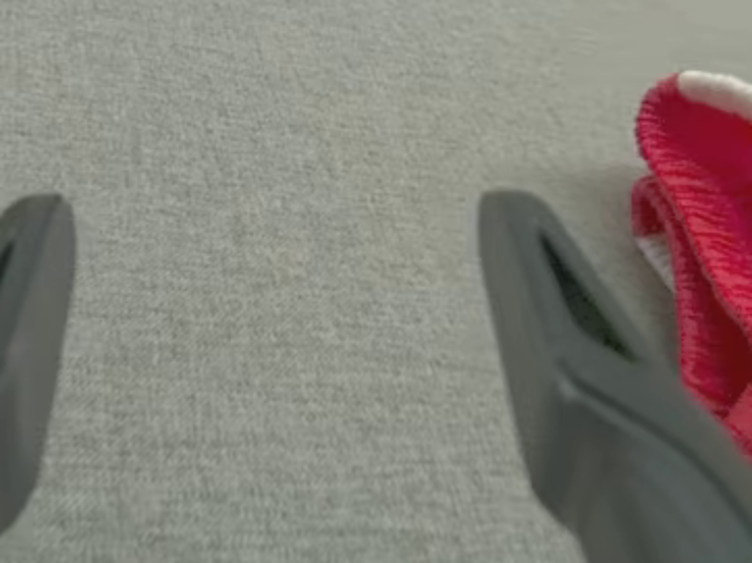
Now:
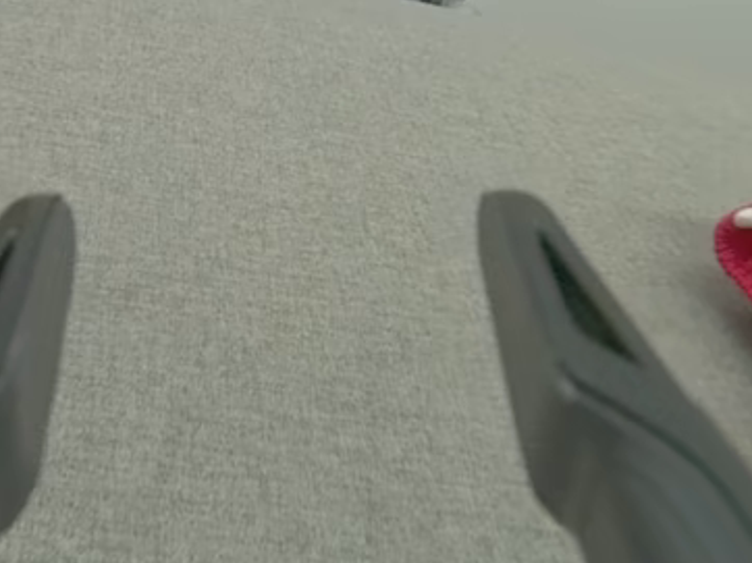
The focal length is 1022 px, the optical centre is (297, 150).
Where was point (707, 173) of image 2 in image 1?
[577, 58]
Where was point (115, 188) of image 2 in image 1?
out of view
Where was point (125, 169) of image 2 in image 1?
out of view
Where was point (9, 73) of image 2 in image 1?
out of view
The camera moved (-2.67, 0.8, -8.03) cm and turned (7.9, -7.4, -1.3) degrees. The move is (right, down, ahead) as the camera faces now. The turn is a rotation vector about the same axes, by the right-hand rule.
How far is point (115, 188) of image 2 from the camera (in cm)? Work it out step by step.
In image 1: out of view, so can't triangulate
Depth by eye ≈ 28.5 cm
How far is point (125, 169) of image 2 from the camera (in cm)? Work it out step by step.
In image 1: out of view, so can't triangulate
Depth by eye ≈ 29.3 cm
